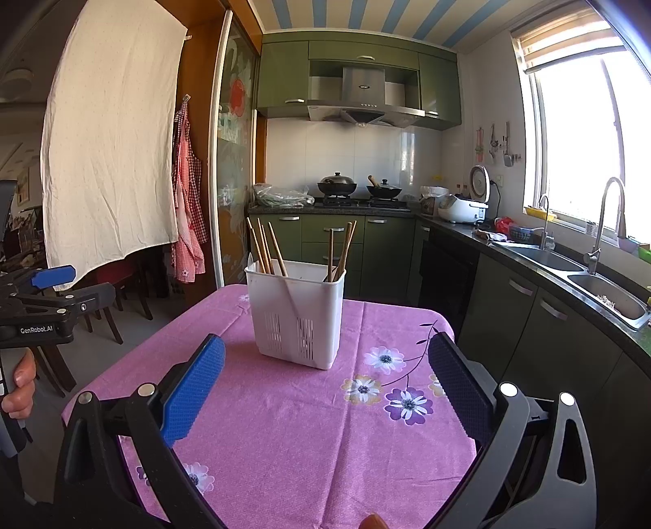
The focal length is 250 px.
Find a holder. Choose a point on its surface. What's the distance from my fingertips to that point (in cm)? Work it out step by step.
Where the fingertips would meet: at (325, 337), depth ≈ 12.9 cm
Holder: at (297, 313), depth ≈ 35.3 cm
Ahead = object depth - fingertip depth = 35.3 - 12.9 = 22.4 cm
Right of the fingertips ≈ -3.8 cm
Down from the fingertips ≈ 2.9 cm
Total distance = √(ahead² + right² + down²) = √(22.4² + (-3.8)² + 2.9²) = 22.9 cm
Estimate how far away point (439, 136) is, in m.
2.080
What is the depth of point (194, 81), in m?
1.009
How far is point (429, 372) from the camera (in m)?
0.366
